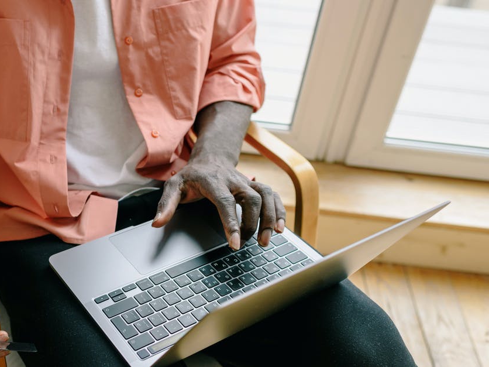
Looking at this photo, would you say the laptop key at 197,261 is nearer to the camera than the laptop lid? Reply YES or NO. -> NO
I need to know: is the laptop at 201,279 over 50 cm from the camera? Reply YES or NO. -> YES
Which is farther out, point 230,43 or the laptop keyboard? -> Point 230,43 sits farther back.
